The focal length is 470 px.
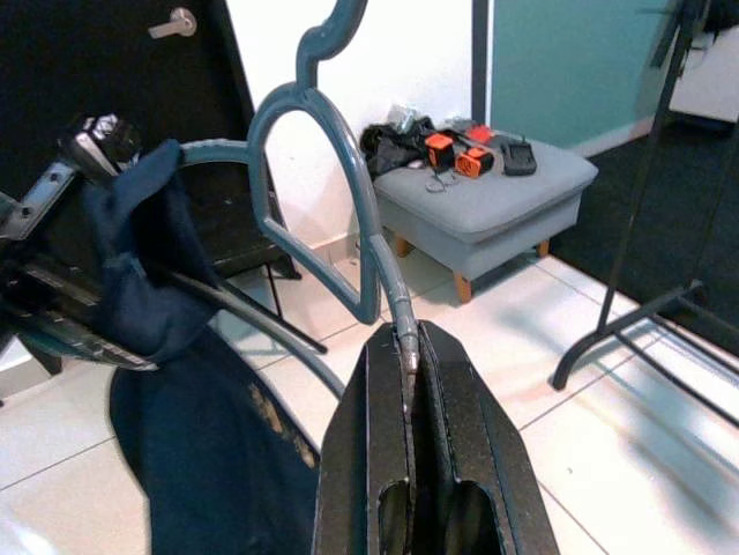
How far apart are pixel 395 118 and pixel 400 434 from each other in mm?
1411

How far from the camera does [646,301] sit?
1.154m

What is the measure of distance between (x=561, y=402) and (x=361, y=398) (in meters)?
1.022

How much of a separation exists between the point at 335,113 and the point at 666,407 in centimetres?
107.2

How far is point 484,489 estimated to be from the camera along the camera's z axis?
0.064m

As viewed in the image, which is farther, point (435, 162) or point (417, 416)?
point (435, 162)

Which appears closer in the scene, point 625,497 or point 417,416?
point 417,416

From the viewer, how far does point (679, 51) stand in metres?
0.747

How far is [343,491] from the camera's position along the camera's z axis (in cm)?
6.4

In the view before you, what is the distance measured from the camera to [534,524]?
6.1 centimetres

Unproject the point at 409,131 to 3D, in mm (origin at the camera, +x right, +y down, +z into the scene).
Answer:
(116, -404, 1360)

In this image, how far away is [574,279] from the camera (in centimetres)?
126.0

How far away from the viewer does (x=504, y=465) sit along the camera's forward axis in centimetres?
6.7

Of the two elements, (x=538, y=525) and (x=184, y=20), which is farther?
(x=184, y=20)

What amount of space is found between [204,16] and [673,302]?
1292mm

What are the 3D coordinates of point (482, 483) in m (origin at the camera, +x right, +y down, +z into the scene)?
(0.016, 0.030, 0.064)

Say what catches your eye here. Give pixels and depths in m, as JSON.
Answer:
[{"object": "bar", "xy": [349, 149], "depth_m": 0.110}]

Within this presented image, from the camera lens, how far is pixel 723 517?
0.784m
